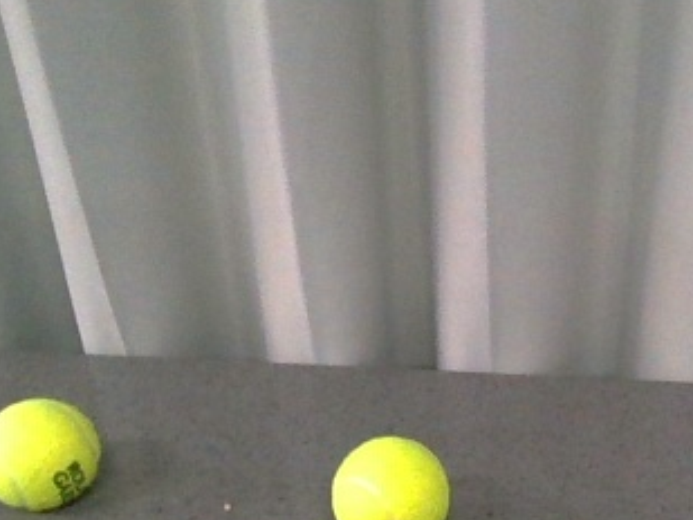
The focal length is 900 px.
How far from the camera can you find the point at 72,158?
2.231ft

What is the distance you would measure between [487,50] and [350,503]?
11.85 inches

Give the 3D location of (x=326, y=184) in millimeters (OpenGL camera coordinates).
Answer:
(-13, 52, -662)

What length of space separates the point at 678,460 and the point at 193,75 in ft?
1.421

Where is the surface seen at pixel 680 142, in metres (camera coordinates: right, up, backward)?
(0.228, 0.082, -0.600)

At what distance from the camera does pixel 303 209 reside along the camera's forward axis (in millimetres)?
663

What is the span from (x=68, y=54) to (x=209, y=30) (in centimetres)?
9.4

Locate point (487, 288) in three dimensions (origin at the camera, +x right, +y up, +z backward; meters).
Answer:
(0.105, -0.021, -0.665)

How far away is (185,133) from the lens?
0.696 meters

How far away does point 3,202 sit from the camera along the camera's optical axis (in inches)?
29.67

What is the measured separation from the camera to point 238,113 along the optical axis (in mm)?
656

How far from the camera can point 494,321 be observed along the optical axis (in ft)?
2.205

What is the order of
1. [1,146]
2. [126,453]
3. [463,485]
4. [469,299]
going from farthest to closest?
[1,146]
[469,299]
[126,453]
[463,485]

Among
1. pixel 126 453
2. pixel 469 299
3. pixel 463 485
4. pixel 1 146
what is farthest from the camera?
pixel 1 146

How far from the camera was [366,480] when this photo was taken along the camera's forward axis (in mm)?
484

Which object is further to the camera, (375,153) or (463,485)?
(375,153)

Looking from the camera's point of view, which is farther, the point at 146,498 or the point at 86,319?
the point at 86,319

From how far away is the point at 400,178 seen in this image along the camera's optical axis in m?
0.671

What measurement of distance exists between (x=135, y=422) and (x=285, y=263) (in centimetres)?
15.9

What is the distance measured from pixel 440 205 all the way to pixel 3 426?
31.9 cm

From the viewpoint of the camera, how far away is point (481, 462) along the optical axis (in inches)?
23.10

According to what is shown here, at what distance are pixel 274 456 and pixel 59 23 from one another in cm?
31.7
